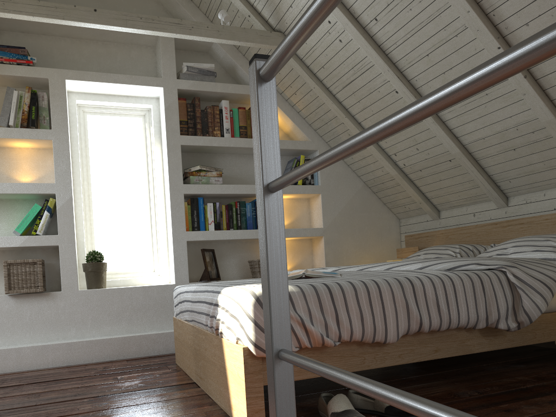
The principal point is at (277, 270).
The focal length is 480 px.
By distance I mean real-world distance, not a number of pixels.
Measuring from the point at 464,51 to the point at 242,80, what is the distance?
1.75m

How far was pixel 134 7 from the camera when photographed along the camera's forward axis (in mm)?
3347

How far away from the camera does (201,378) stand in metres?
2.10

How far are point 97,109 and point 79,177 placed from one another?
517 mm

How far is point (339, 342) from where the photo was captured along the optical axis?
5.16ft

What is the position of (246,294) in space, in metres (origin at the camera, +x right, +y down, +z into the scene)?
(-0.10, 0.07, 1.48)

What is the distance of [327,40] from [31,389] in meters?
2.45

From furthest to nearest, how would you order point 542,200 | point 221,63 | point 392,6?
point 221,63 > point 542,200 > point 392,6

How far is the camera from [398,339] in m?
1.64

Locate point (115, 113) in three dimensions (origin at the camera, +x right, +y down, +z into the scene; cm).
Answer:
(-115, -112, 338)

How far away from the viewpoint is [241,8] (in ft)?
9.67

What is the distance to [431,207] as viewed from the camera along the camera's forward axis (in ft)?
11.1

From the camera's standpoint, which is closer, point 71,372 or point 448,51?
point 448,51

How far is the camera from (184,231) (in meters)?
3.24

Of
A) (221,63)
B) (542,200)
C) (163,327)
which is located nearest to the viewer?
(542,200)

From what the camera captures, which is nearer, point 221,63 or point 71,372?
point 71,372

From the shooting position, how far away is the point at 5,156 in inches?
120

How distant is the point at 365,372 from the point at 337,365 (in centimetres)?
67

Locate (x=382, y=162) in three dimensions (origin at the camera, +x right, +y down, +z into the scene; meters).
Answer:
(0.72, -0.75, 3.30)

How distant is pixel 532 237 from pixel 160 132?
8.11ft

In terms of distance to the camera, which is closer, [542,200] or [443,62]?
[443,62]

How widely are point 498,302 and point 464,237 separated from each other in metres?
1.39

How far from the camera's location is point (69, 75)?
2996mm
